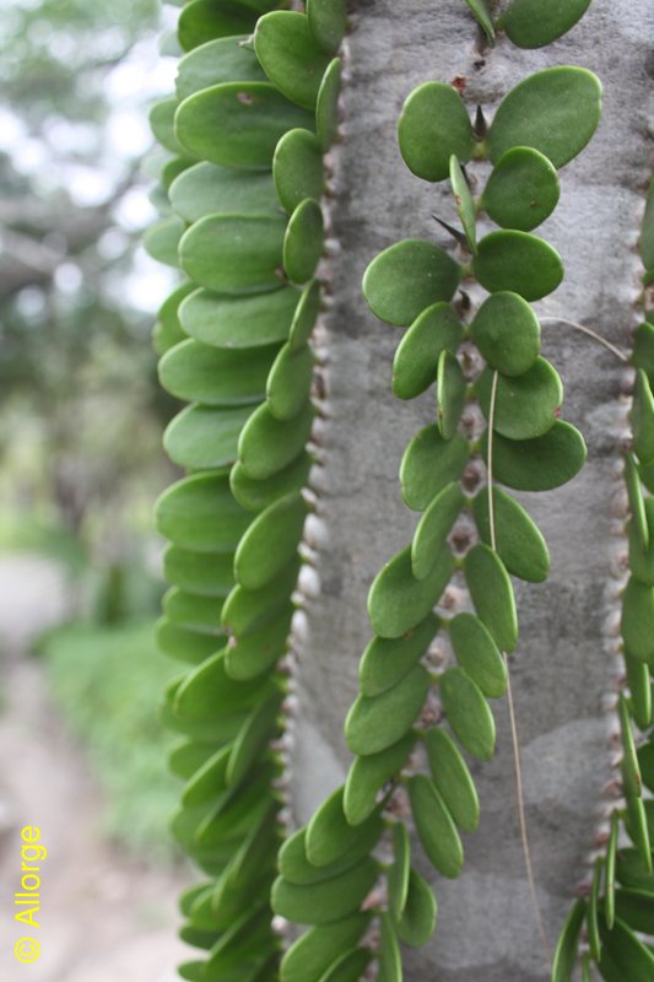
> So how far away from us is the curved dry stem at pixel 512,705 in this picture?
24.8 centimeters.
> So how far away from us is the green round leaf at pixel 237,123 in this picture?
25.3 centimeters.
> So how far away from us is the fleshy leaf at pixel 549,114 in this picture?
22.0 centimeters.
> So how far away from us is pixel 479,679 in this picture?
23.3 centimeters.
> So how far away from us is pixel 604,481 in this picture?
24.4 centimeters.
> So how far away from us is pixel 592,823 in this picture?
25.7 centimeters.
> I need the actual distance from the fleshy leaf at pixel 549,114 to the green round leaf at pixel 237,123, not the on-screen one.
6.1 centimeters.
